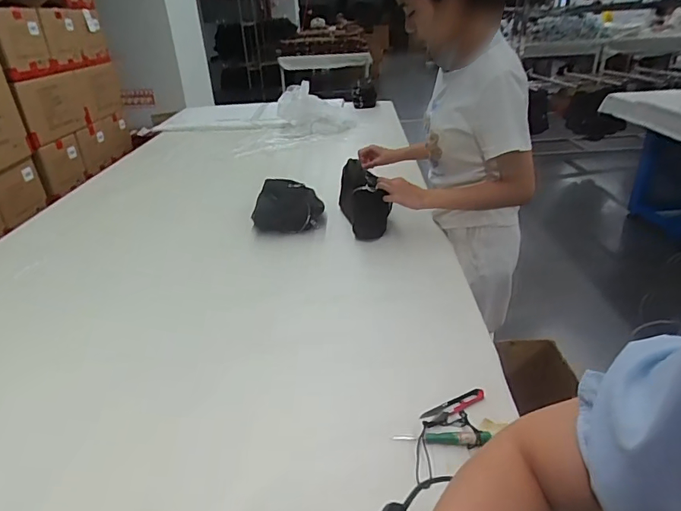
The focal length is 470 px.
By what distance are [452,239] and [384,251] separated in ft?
0.594

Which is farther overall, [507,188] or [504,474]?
[507,188]

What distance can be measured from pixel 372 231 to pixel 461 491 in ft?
3.171

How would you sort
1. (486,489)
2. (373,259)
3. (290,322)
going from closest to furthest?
(486,489)
(290,322)
(373,259)

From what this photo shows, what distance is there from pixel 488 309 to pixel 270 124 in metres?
1.844

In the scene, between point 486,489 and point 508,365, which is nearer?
point 486,489

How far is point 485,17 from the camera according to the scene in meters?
1.331

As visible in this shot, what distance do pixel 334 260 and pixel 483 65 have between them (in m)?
0.547

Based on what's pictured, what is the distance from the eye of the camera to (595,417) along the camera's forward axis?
0.286 meters

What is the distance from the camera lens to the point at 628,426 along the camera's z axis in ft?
0.832

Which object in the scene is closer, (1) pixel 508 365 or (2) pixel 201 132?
(1) pixel 508 365

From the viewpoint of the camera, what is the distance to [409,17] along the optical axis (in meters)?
1.063

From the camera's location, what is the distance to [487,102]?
0.990 m

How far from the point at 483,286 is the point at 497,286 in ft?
0.174

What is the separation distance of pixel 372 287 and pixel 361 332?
170 millimetres

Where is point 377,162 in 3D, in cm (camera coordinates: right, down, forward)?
(11.3, -28.7, 143.9)

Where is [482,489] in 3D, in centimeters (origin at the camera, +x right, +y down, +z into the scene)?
(9.4, 15.6, 31.2)

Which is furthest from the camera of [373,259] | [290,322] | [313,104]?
[313,104]

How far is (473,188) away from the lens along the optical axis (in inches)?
42.69

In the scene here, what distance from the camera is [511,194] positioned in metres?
1.072

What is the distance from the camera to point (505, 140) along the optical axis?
41.67 inches

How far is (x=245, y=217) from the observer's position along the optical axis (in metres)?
1.372

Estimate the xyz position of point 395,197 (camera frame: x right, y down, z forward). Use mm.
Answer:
(138, -145, 1169)
